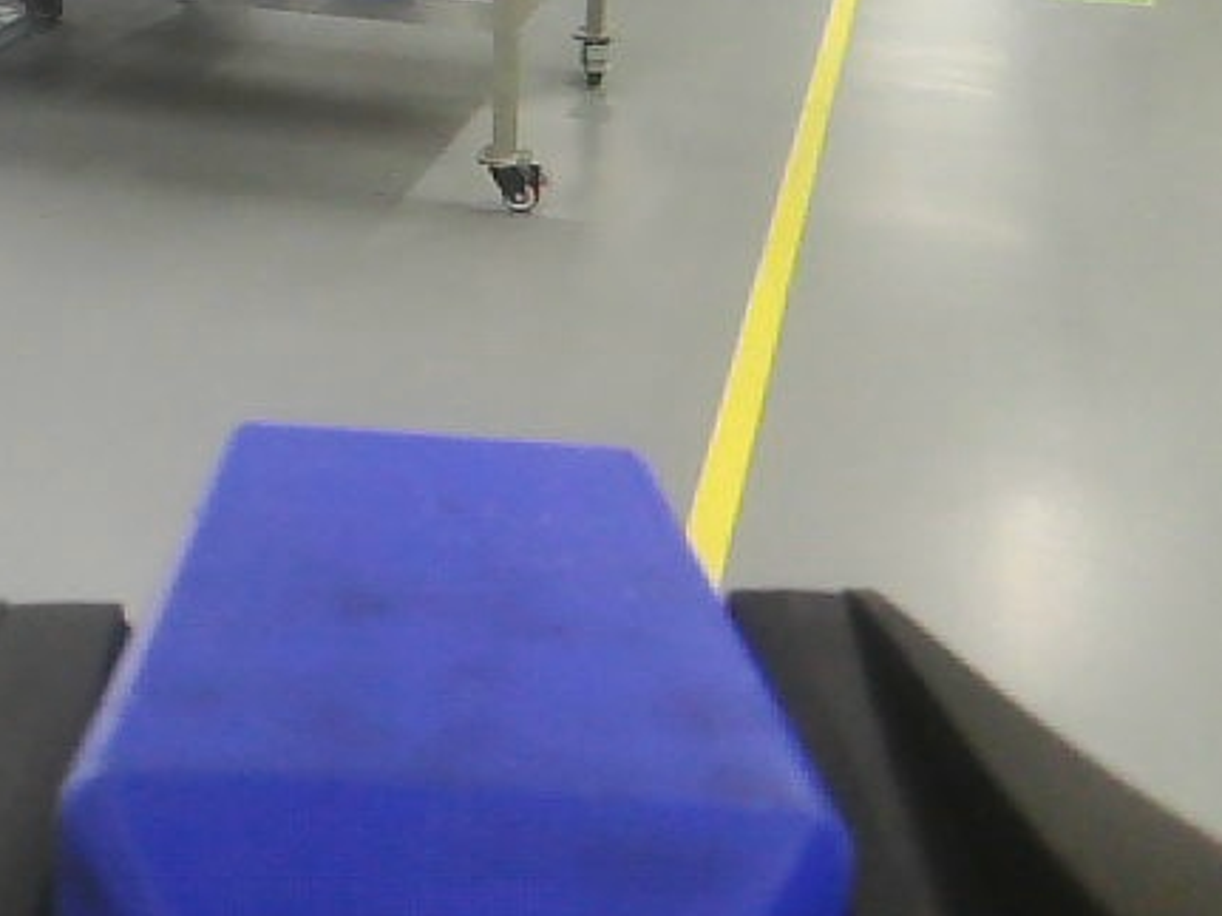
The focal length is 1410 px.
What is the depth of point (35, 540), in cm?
167.8
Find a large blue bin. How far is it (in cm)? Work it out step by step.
Position in the image: (446, 764)
Opposite edges: (92, 731), (789, 731)
Apparent size = 789 - 92 = 697 px
Physical size ≈ 4.0 cm
Depth = focal length · physical size / apparent size = 1410 · 4.0 / 697 = 8.1 cm
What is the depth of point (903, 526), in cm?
166.2
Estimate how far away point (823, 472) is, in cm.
175.8
